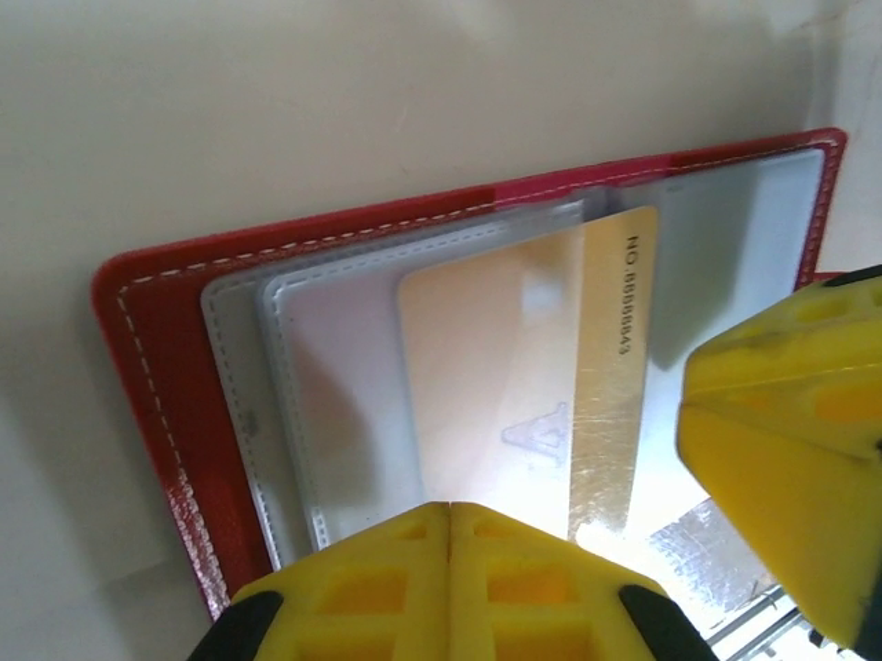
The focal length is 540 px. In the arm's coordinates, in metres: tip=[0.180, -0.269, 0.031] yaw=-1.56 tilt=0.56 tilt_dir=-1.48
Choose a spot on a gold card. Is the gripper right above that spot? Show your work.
Gold card: pixel (511, 384)
Spot straight below the gripper: (429, 507)
Offset right in the picture ≈ 0.017 m
Offset up in the picture ≈ 0.021 m
Picture right, in the arm's axes = (cos(yaw), sin(yaw)) = (cos(-1.56), sin(-1.56)) = (0.011, -1.000)
Picture up, in the arm's axes = (-sin(yaw), cos(yaw)) = (1.000, 0.011)
Move = offset right · picture right + offset up · picture up = 0.017 · (0.011, -1.000) + 0.021 · (1.000, 0.011) = (0.021, -0.017) m
New position = tip + move = (0.180, -0.269) + (0.021, -0.017) = (0.201, -0.286) m
Length of the move = √(0.021² + (-0.017)²) = 0.027 m
Lined up (within 0.02 m)? 0.027 ≥ 0.02, so no
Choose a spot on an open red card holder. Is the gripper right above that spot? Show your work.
Open red card holder: pixel (152, 372)
Spot straight below the gripper: (429, 507)
Offset right in the picture ≈ -0.038 m
Offset up in the picture ≈ 0.036 m
Picture right, in the arm's axes = (cos(yaw), sin(yaw)) = (cos(-1.56), sin(-1.56)) = (0.011, -1.000)
Picture up, in the arm's axes = (-sin(yaw), cos(yaw)) = (1.000, 0.011)
Move = offset right · picture right + offset up · picture up = -0.038 · (0.011, -1.000) + 0.036 · (1.000, 0.011) = (0.036, 0.038) m
New position = tip + move = (0.180, -0.269) + (0.036, 0.038) = (0.216, -0.231) m
Length of the move = √(0.036² + 0.038²) = 0.052 m
Lined up (within 0.02 m)? 0.052 ≥ 0.02, so no
